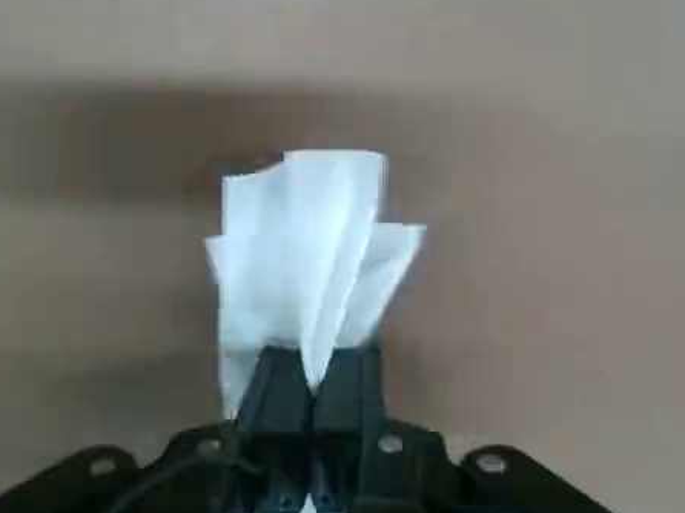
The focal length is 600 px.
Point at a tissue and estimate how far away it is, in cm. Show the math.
Location: (309, 264)
Endpoints: (307, 151), (328, 360)
Size in pixels = sqrt((328 - 307)**2 + (360 - 151)**2) = 210 px
Physical size ~ 5.0 cm
Distance from the camera = focal length * physical size / size in pixels = 600 * 5.0 / 210 = 14.3 cm
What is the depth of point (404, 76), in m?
0.16
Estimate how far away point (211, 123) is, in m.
0.15
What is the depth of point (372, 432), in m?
0.11
